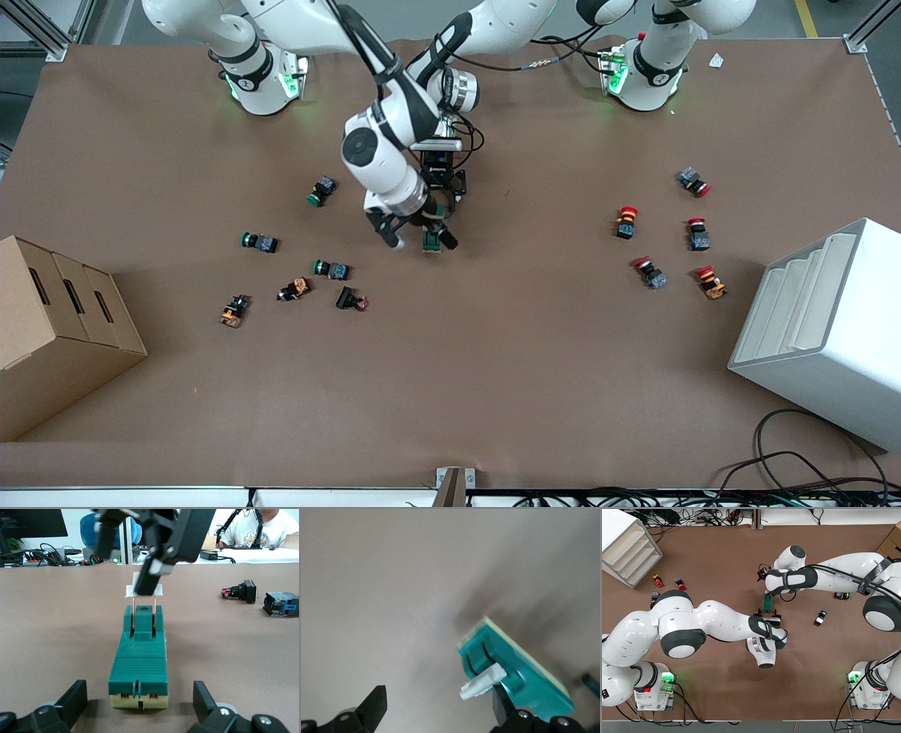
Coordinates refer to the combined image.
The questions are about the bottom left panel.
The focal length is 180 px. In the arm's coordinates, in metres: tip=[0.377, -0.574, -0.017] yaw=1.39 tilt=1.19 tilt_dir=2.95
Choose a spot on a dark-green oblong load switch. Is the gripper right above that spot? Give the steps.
Dark-green oblong load switch: pixel (139, 662)
Where the gripper would land: (139, 691)
Gap right in the image ≈ 0.002 m
Gap up in the image ≈ -0.004 m
Image right, in the arm's axes = (cos(yaw), sin(yaw)) = (cos(1.39), sin(1.39)) = (0.180, 0.984)
Image up, in the arm's axes = (-sin(yaw), cos(yaw)) = (-0.984, 0.180)
Move = gap right × image right + gap up × image up = 0.002 × (0.180, 0.984) + (-0.004) × (-0.984, 0.180) = (0.004, 0.001) m
Target = tip + move = (0.377, -0.574) + (0.004, 0.001) = (0.381, -0.573) m
Length of the move = √(0.004² + 0.001²) = 0.004 m
Lined up (within 0.02 m)? 0.004 < 0.02, so yes
